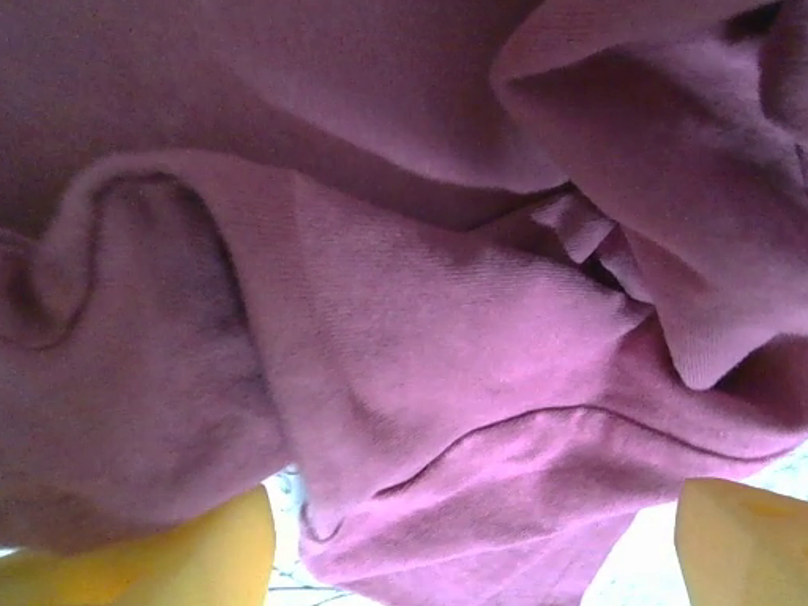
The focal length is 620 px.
In the wrist view, how should the gripper be shifted to sit in line with the cloth at <426, 297>?
A. 7 mm left, 28 mm down
B. 7 mm left, 28 mm up
Answer:
B. 7 mm left, 28 mm up
how far forward must the claw go to be level with the cloth at <426, 297>
Report lengths in millimeters.
Answer:
15 mm
